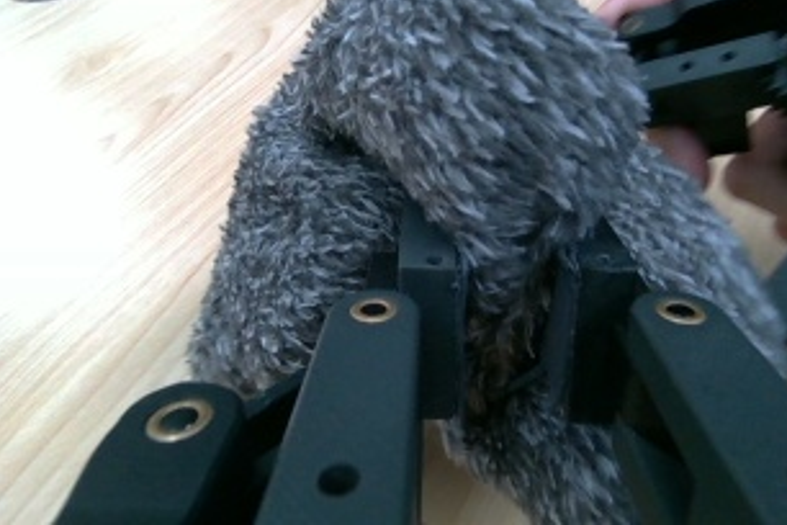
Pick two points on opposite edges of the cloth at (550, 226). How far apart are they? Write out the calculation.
True size ~ 11.8 cm
Edge pixels: (267, 105), (780, 325)
Size in the image = sqrt((780 - 267)**2 + (325 - 105)**2) = 558 px
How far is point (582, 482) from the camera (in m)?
0.092
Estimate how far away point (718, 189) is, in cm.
27.0
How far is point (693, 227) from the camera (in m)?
0.100
